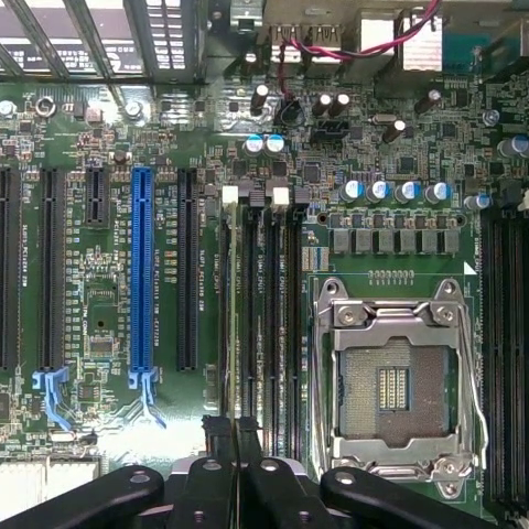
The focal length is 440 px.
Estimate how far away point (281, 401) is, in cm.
20.1
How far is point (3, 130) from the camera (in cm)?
20.2
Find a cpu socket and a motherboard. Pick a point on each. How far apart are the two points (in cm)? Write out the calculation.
Cpu socket: at (396, 412), depth ~ 20.2 cm
Motherboard: at (147, 263), depth ~ 19.9 cm
Offset in the image plane ~ 13.5 cm
Depth offset = 20.2 - 19.9 = 0.3 cm
Distance = sqrt(offset in the image plane**2 + depth offset**2) = sqrt(13.5**2 + 0.3**2) = 13.5 cm
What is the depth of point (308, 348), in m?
0.203
